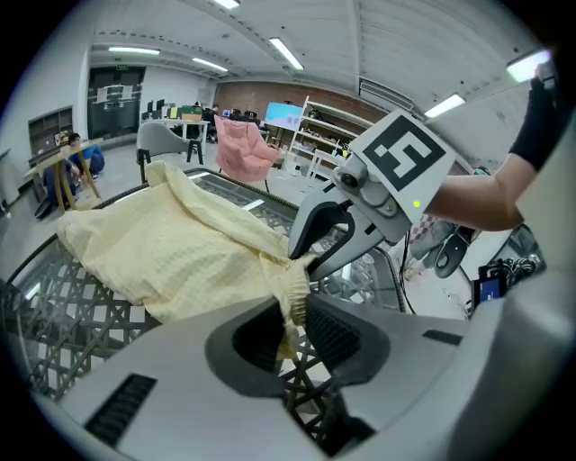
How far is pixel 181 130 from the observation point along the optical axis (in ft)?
7.30

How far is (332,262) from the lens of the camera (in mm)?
141

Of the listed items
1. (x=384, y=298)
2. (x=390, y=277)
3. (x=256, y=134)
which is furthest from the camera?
(x=256, y=134)

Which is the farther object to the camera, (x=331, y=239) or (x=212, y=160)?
(x=212, y=160)

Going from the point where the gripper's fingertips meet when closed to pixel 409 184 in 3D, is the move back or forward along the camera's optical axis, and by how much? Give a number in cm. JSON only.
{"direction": "back", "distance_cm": 2.4}

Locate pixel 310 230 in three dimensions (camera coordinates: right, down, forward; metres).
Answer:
(0.026, 0.005, 0.170)

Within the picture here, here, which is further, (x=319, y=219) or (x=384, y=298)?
(x=384, y=298)

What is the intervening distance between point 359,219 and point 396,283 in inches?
8.68

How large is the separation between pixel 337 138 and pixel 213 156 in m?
3.13

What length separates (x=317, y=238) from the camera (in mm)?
190

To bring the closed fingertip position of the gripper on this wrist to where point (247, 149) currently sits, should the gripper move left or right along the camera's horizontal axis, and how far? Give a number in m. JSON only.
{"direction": "left", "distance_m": 0.553}

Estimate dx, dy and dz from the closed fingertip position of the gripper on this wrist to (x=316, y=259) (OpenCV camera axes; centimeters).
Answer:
(2.3, -1.5, 4.4)

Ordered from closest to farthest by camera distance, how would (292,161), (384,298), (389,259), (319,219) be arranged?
(319,219) < (384,298) < (389,259) < (292,161)

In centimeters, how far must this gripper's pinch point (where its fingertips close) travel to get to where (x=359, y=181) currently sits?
11.3

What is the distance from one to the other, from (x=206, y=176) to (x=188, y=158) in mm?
1001

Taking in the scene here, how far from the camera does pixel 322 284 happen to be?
20.1cm

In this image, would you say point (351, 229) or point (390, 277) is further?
point (390, 277)

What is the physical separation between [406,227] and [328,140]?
384.2 centimetres

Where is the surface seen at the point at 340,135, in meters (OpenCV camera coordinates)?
(1.360, -2.443, 3.076)

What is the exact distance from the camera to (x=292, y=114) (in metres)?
3.15

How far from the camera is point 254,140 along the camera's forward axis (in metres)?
1.62

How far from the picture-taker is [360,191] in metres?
0.12

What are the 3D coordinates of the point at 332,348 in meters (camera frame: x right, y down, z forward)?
(0.028, 0.078, 0.067)

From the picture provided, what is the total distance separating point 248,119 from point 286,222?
10.800 ft

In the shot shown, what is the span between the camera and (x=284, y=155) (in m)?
3.20

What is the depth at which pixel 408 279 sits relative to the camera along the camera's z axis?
1.41 m

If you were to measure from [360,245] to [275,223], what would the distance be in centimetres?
19.0
